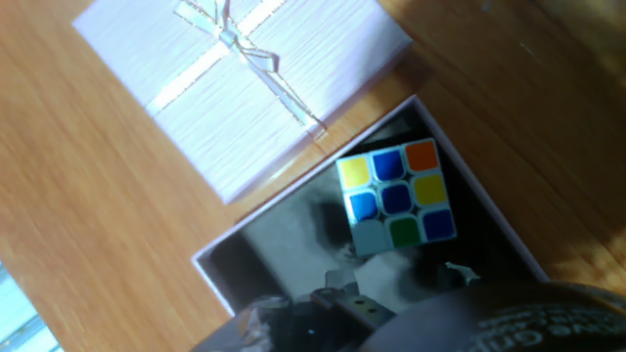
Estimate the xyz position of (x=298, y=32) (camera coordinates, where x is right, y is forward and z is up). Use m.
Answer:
(-0.012, 0.264, 0.087)

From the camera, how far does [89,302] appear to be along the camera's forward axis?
0.316 metres

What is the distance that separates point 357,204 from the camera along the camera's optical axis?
240mm

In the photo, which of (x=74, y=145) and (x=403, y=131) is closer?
(x=403, y=131)

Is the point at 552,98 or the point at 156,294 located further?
the point at 156,294

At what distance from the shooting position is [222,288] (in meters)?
0.235

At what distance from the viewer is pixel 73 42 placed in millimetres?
312

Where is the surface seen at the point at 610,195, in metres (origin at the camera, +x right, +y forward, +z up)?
(0.187, 0.285, -0.010)

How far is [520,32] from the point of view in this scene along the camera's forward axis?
0.942 feet

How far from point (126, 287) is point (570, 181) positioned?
12.13 inches

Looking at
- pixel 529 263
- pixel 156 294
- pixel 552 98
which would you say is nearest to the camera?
pixel 529 263

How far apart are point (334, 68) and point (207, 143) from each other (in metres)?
0.089

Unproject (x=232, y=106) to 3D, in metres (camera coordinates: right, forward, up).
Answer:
(-0.053, 0.269, 0.044)

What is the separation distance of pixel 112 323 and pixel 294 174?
16.7 centimetres

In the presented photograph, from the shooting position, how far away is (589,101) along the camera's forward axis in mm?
285

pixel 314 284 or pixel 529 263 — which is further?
pixel 314 284

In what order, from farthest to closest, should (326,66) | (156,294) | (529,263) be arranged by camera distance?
(156,294), (326,66), (529,263)

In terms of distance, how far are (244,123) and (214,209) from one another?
0.236ft

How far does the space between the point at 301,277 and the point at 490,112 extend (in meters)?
0.166

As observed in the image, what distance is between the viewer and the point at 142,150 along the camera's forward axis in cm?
31.0

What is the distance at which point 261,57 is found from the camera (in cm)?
26.4

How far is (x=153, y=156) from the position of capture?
309 millimetres

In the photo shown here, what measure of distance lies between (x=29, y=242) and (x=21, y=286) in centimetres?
3.3
